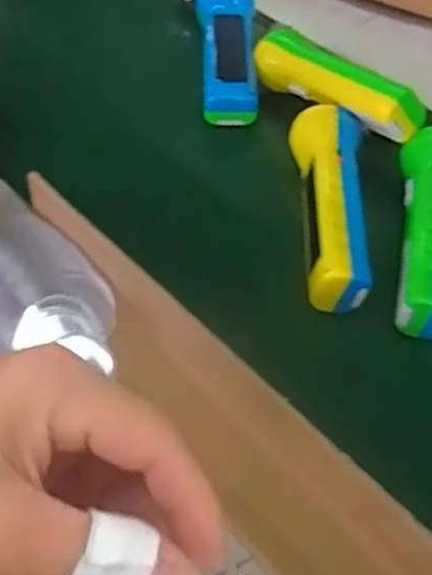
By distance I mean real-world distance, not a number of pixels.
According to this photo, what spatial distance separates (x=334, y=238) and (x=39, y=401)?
280 mm

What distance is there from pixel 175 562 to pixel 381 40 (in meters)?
0.559

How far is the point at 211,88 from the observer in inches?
21.82

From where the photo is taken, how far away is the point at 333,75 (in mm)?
518

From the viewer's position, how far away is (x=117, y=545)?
0.205 meters

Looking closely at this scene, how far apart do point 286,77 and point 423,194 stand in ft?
0.528

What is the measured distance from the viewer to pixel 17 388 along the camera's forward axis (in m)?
0.202

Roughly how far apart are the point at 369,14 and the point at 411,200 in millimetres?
269

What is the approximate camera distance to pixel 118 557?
0.671ft

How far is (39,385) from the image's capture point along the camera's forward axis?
0.664 ft

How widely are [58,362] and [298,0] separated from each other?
0.582m

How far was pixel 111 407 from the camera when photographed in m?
0.205

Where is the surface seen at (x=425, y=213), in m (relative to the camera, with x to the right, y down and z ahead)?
(0.138, -0.049, 0.458)

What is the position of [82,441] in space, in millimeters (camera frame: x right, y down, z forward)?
(-37, 42, 209)

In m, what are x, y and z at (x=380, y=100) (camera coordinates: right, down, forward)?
(0.115, -0.130, 0.479)

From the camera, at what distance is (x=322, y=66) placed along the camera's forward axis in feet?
1.735

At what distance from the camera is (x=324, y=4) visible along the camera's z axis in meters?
0.674
